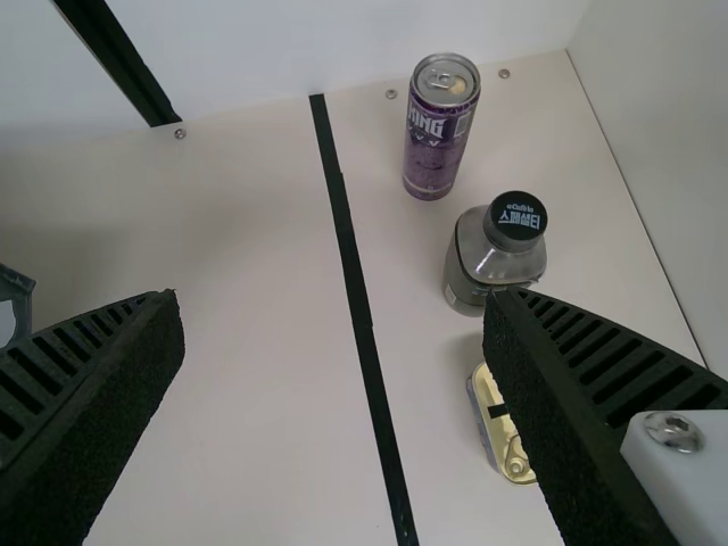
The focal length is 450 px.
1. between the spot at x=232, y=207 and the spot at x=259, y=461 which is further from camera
I'd go with the spot at x=232, y=207.
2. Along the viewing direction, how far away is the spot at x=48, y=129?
About 508 mm from the camera.
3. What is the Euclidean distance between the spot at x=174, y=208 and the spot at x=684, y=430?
They're about 515 mm apart.
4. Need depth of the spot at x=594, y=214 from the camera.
Approximately 475 mm.
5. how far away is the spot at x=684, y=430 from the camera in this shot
Around 61 mm.
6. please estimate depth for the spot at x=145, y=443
The camera is 416 mm from the spot at x=145, y=443.
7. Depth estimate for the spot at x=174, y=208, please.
The spot at x=174, y=208 sits about 497 mm away.
